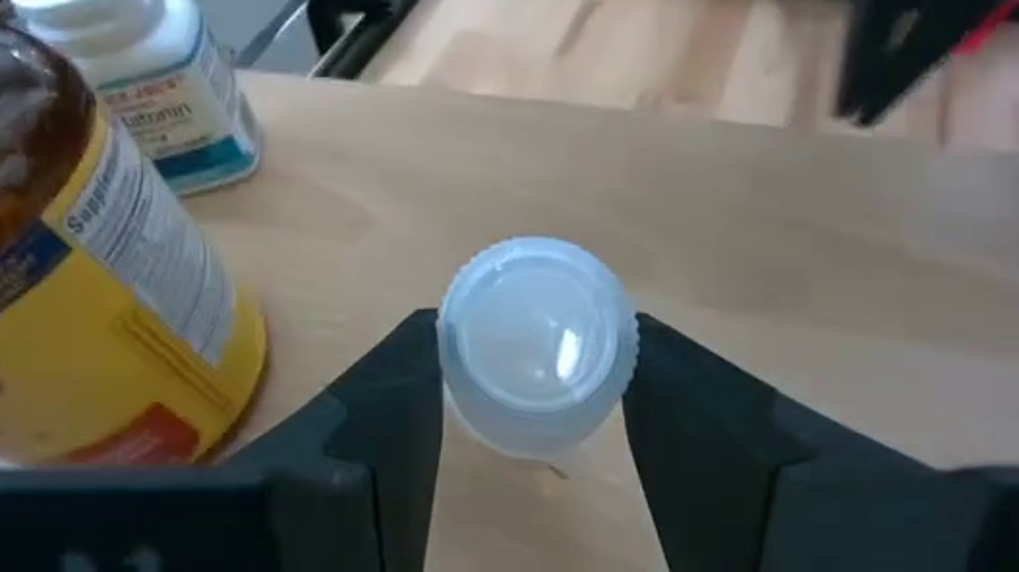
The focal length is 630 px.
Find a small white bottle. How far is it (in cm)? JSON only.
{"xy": [532, 343], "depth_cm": 9.6}
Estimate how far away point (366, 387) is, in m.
0.076
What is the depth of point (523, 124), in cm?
23.3
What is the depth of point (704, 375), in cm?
8.0
